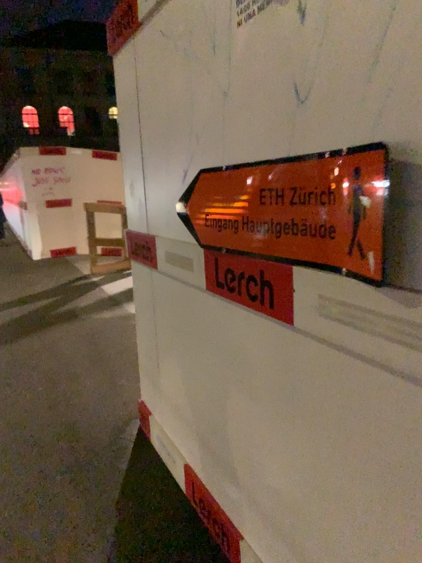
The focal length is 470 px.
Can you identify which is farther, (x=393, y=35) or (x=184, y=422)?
(x=184, y=422)

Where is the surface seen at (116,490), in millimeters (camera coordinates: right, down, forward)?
(-420, 964, 2113)

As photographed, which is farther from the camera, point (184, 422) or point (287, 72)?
point (184, 422)

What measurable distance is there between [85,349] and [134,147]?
230 centimetres

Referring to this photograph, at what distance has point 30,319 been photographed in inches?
196

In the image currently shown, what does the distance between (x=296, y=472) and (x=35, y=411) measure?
215cm

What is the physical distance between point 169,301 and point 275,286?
2.97ft

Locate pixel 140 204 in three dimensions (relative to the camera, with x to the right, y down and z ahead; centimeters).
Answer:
(-30, -31, 207)

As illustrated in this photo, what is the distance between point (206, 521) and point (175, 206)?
119cm

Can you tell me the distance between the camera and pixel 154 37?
175 centimetres

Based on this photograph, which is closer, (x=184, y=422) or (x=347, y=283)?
(x=347, y=283)

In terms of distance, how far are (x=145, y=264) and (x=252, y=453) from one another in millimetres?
1043

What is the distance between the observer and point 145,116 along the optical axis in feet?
6.43

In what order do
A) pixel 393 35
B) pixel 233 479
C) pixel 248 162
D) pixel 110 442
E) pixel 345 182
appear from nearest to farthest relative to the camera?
pixel 393 35 → pixel 345 182 → pixel 248 162 → pixel 233 479 → pixel 110 442

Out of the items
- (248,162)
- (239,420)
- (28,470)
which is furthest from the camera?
(28,470)

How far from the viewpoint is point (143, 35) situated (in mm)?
1855

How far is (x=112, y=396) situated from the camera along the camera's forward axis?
3.06 metres

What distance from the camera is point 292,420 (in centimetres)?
123

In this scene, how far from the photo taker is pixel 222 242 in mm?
1376

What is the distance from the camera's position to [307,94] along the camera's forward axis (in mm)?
1000

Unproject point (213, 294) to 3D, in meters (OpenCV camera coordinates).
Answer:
(0.01, 0.06, 1.52)

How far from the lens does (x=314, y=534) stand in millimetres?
1195

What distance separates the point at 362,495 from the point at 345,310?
407 mm
